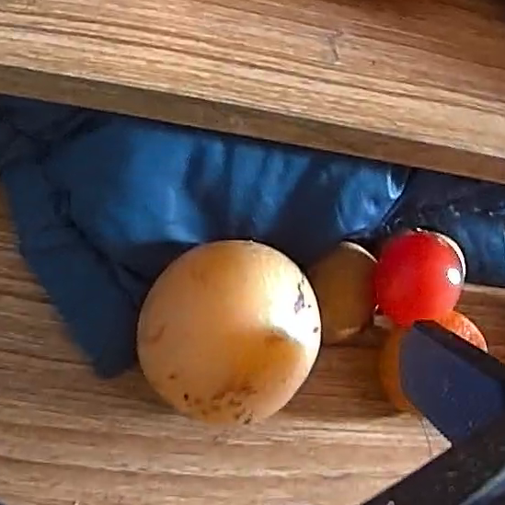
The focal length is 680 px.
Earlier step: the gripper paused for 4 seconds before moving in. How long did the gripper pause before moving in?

4 seconds

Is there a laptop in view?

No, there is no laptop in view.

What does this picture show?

Several round, fruit-like objects in yellow, brown, red and orange sit on a wood-grain surface beside a dark blue padded fabric item, with a dark gripper tip at the lower right.

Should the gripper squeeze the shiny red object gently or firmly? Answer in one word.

Gently

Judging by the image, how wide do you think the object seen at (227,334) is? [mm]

45

